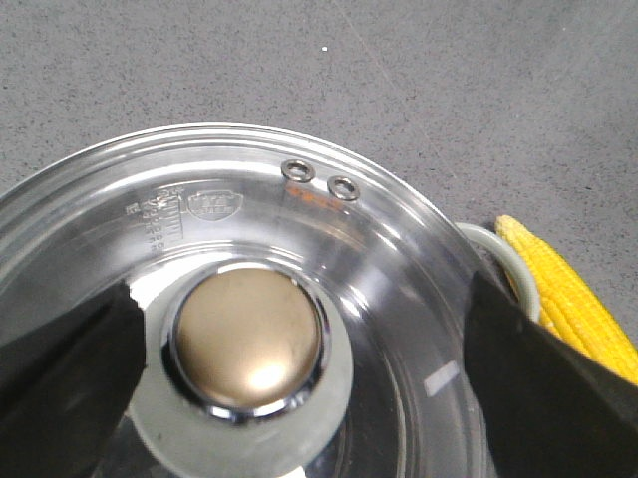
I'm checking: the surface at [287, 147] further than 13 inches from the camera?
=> No.
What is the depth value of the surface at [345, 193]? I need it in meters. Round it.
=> About 0.24 meters.
